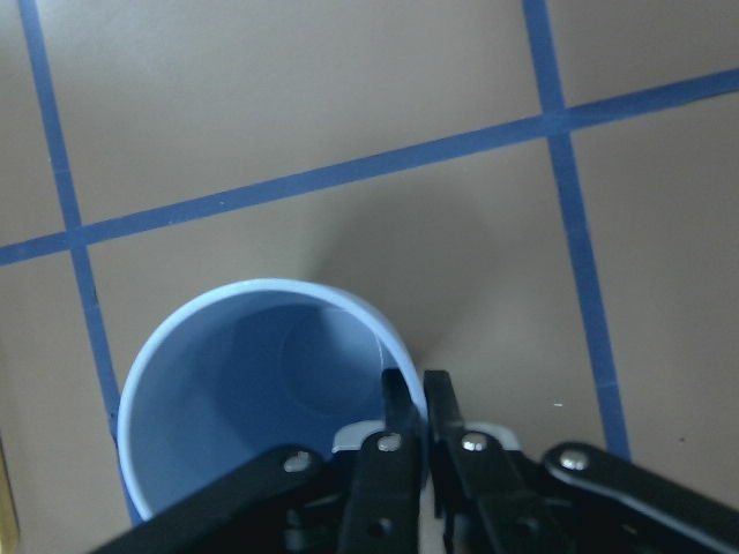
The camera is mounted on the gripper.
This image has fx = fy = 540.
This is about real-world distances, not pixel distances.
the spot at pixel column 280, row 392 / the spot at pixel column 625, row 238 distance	163 millimeters
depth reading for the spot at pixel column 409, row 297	247 millimeters
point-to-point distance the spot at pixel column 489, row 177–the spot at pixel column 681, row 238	84 millimeters
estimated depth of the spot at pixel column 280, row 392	236 millimeters
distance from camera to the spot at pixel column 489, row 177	237 millimeters
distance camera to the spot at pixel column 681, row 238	227 millimeters
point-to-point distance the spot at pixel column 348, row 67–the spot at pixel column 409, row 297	107 millimeters
